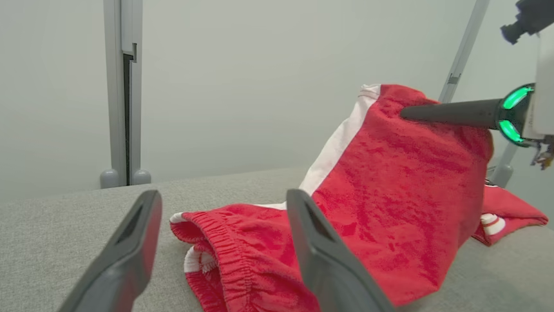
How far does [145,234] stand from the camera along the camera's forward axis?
79mm

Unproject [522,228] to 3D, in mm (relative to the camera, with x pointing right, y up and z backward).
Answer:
(329, -99, -459)

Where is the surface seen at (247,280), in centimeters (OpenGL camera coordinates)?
(-1.7, -7.3, -18.0)

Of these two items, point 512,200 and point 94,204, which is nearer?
point 94,204

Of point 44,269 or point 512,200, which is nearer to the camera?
point 44,269

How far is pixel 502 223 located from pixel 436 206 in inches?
7.77

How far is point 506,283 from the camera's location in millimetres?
325

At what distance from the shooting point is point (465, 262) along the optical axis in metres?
0.341

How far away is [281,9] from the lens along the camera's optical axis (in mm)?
711

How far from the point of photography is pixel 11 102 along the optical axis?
501 millimetres

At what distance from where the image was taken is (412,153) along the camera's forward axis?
313 mm

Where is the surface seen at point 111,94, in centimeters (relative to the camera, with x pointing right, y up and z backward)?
(-32.8, 12.4, -59.8)

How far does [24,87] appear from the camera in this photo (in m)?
0.506

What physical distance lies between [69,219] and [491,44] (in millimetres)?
1277

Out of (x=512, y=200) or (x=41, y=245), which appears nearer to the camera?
(x=41, y=245)

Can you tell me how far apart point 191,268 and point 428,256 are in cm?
19.3

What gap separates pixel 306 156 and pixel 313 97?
0.562 ft

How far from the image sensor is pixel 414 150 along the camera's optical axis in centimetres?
31.3

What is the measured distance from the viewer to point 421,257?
27.2 cm

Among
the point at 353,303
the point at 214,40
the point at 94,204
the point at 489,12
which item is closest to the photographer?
the point at 353,303

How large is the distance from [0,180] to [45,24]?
0.306 m

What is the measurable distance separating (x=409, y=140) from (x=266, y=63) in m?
0.496

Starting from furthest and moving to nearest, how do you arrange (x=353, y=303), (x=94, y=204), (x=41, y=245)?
(x=94, y=204)
(x=41, y=245)
(x=353, y=303)
